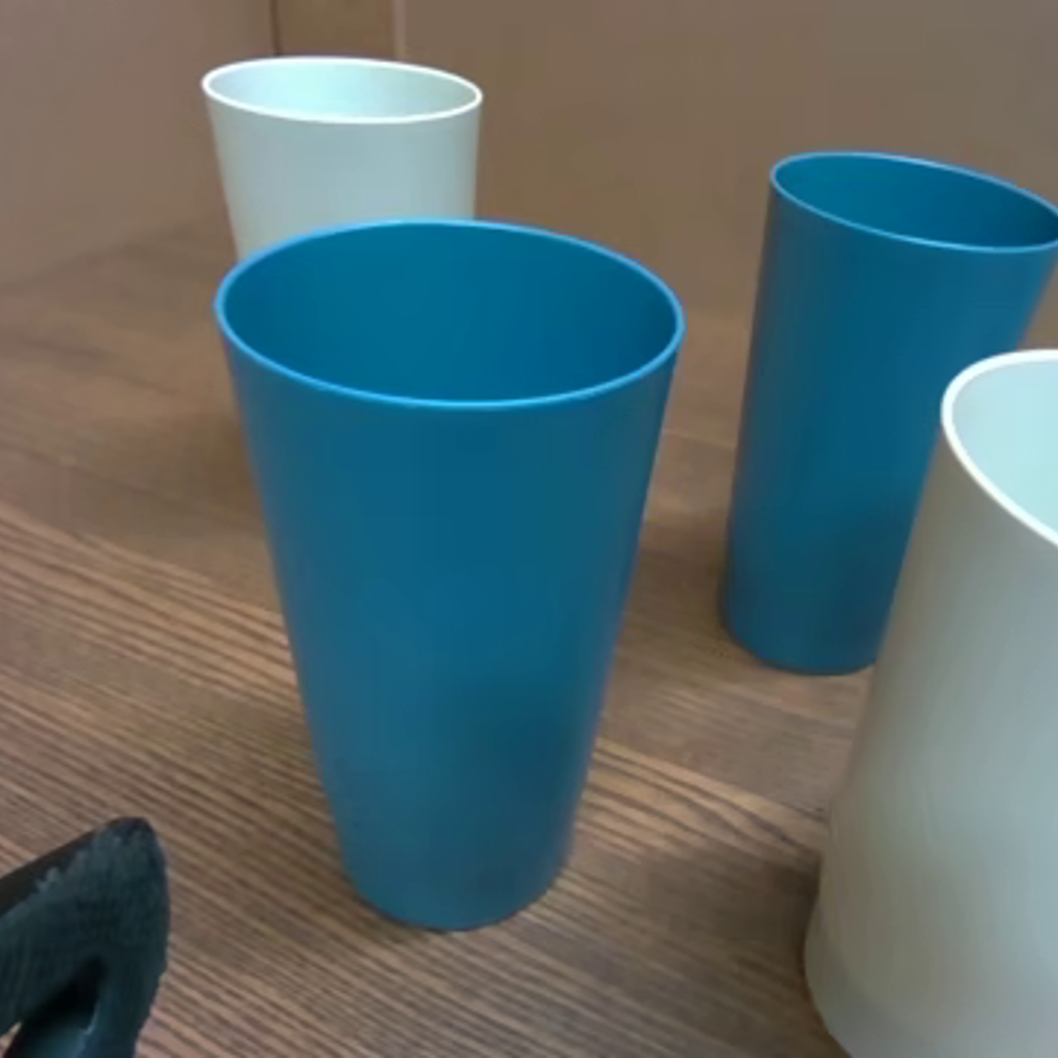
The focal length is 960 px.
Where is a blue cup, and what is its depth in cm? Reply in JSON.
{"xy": [454, 348], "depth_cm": 23.6}
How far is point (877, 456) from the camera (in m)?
0.29
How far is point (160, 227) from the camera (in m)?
0.62
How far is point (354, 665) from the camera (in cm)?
19.3
